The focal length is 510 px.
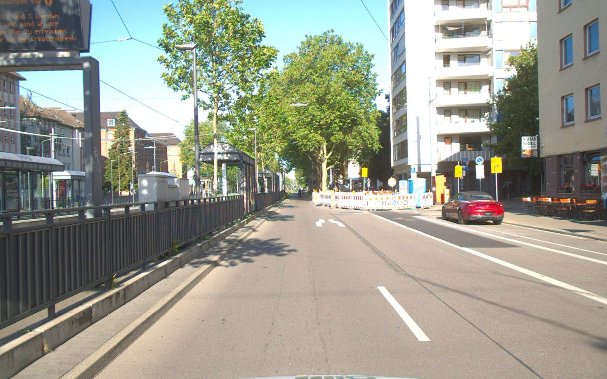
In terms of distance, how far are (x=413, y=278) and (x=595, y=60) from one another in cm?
1851

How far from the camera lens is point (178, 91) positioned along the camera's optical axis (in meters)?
17.1

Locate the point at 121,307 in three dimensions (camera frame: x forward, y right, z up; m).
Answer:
(6.06, -2.22, -1.37)

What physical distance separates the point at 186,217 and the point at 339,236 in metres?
7.13

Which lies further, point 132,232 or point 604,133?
point 604,133

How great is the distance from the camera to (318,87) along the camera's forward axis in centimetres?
5840

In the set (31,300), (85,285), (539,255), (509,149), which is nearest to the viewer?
(31,300)

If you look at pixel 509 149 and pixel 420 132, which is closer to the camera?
pixel 509 149

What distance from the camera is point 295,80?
64576mm

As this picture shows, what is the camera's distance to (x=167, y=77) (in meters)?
15.6

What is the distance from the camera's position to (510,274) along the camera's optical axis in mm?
9222

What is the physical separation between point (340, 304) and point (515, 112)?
38.2 meters

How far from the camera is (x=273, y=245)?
13804 mm

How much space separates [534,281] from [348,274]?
3142 millimetres

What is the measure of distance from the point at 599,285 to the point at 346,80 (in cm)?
5978

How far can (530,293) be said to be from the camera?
7673 millimetres

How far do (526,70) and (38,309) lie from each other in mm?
41928

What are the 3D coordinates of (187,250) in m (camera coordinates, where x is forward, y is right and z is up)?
(9.92, -2.36, -1.19)

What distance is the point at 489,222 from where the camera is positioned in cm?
2317

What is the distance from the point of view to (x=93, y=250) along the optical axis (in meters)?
5.74

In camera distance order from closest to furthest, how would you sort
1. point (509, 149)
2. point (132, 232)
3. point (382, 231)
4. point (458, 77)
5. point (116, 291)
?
point (116, 291), point (132, 232), point (382, 231), point (509, 149), point (458, 77)

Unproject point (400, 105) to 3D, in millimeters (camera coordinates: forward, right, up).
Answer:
(58812, 10593, 8877)

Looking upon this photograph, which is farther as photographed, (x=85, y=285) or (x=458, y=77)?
(x=458, y=77)
